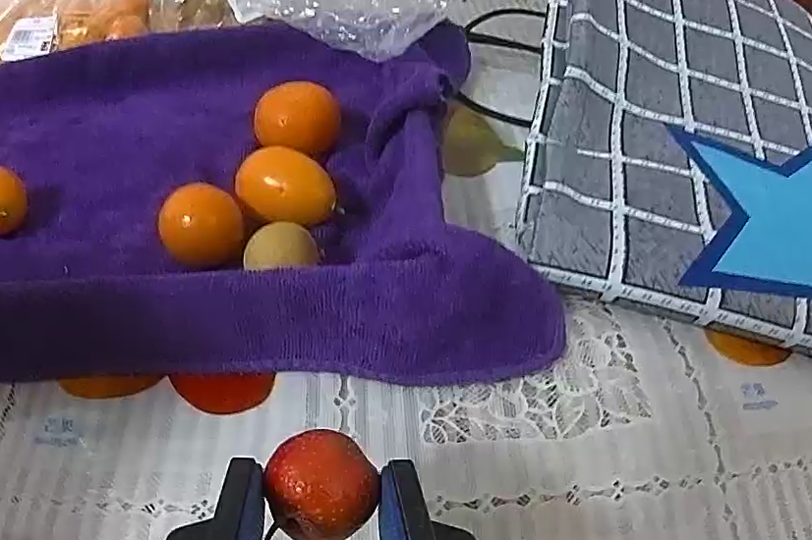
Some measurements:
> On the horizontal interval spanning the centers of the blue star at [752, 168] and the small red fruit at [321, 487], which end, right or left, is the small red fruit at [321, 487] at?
left
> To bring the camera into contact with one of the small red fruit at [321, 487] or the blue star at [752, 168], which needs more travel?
the blue star
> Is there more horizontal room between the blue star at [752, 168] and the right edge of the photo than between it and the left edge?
no
